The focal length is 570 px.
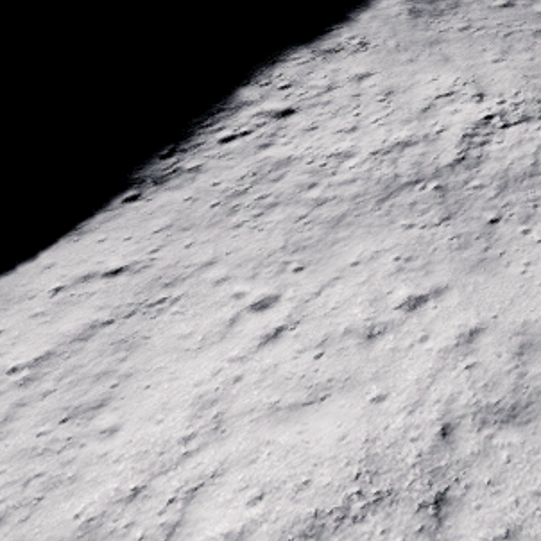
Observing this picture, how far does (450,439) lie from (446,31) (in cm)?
1946

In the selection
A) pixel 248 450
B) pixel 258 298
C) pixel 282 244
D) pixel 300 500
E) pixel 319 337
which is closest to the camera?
pixel 300 500

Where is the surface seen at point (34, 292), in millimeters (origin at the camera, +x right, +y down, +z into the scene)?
(-5541, 455, 14663)

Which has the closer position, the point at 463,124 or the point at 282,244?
the point at 282,244

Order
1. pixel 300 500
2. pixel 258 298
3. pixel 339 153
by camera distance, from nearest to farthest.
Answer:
pixel 300 500, pixel 258 298, pixel 339 153

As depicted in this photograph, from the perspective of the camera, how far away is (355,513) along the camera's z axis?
377 inches

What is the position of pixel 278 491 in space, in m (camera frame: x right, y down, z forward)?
(0.20, 3.67, 10.08)

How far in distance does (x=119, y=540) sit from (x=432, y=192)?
1102 centimetres

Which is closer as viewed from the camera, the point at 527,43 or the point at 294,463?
the point at 294,463

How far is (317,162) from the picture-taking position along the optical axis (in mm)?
17427

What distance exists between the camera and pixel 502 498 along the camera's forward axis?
9.26 m

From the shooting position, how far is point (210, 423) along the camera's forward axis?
11313 millimetres

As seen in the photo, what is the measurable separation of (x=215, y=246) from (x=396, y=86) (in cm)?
994

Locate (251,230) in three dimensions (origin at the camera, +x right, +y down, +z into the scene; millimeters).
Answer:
(-438, -1130, 15498)

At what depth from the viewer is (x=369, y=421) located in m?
10.7

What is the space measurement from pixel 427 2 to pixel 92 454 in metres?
24.5

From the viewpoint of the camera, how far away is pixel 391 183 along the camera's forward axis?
16143 millimetres

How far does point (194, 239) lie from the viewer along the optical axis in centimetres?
1556

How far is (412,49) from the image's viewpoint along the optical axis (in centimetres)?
2227

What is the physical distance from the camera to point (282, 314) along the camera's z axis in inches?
518

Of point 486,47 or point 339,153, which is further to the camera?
point 486,47

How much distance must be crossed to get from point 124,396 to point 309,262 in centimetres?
514

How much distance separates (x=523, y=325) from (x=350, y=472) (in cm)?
487
